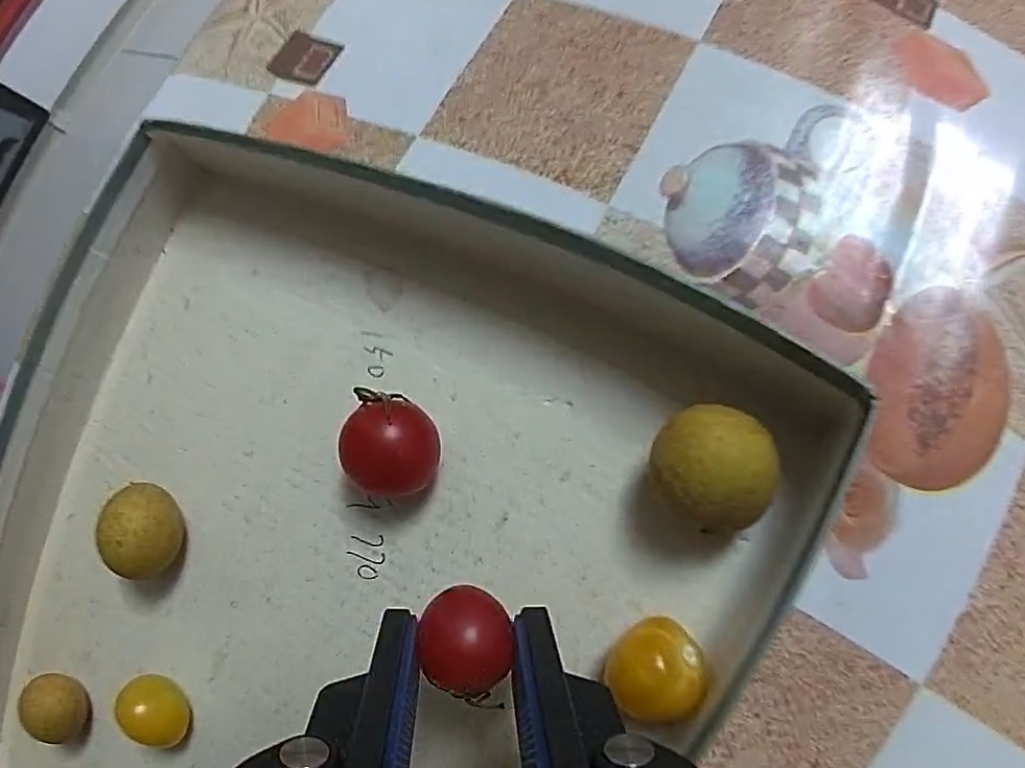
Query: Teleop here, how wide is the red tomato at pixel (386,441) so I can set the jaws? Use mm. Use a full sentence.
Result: To grasp the red tomato at pixel (386,441), the gripper must open about 22mm.
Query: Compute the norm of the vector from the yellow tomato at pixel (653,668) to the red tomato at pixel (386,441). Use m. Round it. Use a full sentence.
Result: As the crow flies, the yellow tomato at pixel (653,668) to the red tomato at pixel (386,441) is 0.07m.
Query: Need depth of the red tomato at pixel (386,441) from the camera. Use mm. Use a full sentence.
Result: In camera coordinates, the red tomato at pixel (386,441) has a depth of 139mm.
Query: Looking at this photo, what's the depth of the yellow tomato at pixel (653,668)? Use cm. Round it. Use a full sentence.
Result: The range from the camera to the yellow tomato at pixel (653,668) is 12cm.
